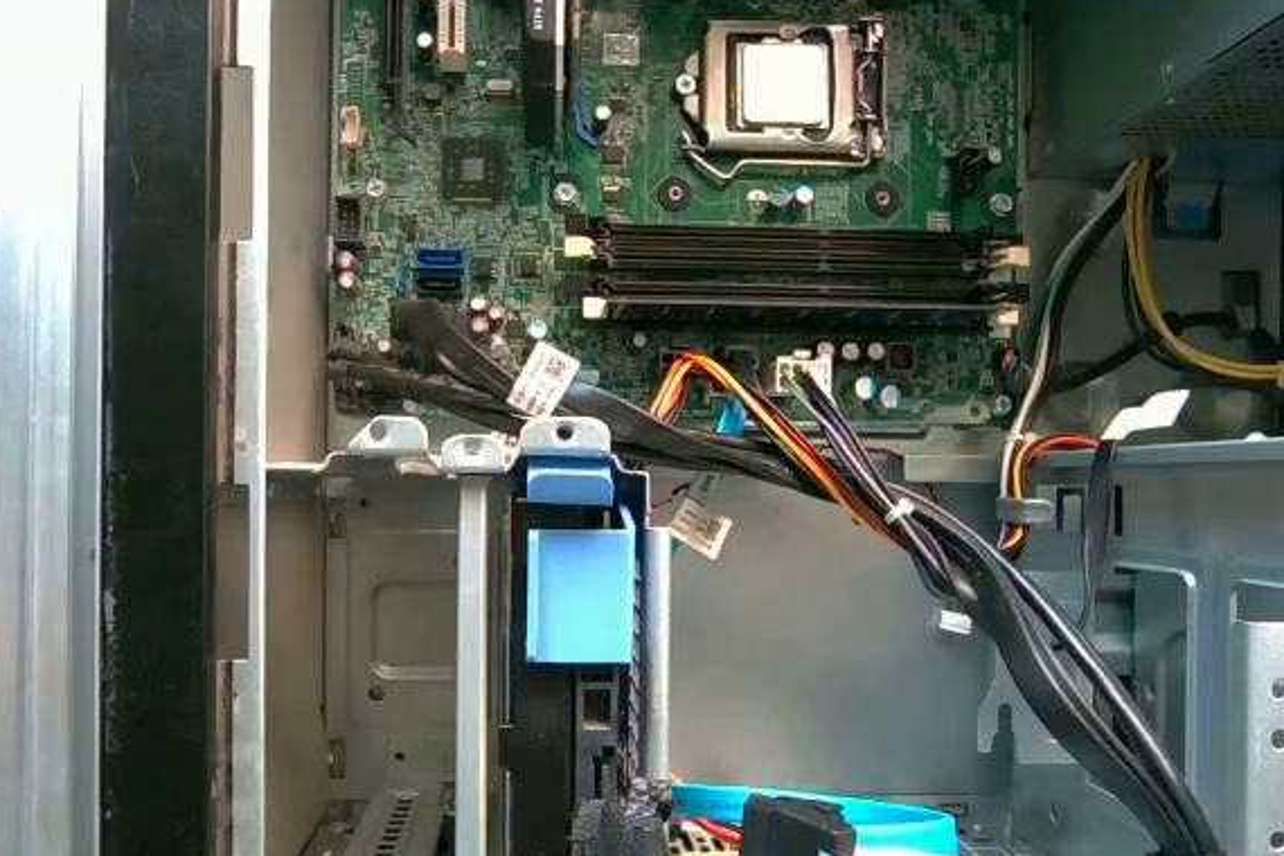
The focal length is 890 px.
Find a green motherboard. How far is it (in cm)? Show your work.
Position in the image: (444, 170)
Edges: (336, 185), (1014, 185)
Apparent size = 1014 - 336 = 678 px
Actual size: about 24.2 cm
Distance = focal length * actual size / apparent size = 890 * 24.2 / 678 = 31.8 cm
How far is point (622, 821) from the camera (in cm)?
16.3
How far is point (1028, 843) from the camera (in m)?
0.314
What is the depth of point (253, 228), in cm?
16.1
